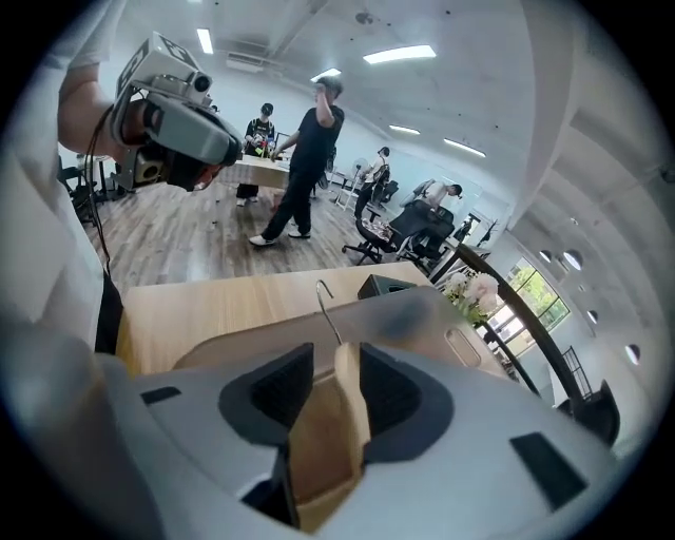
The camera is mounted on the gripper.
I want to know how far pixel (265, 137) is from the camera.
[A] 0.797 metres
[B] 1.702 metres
[B] 1.702 metres
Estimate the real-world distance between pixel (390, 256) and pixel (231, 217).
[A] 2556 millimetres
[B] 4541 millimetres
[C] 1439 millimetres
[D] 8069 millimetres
[A] 2556 millimetres
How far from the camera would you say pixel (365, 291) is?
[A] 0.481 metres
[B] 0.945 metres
[A] 0.481 metres
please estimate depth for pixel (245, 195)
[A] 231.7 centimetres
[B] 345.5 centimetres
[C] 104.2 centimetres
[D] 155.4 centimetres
[A] 231.7 centimetres
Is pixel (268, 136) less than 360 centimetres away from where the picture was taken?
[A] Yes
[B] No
[A] Yes
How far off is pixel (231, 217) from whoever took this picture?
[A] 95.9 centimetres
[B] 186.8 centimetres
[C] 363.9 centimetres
[B] 186.8 centimetres
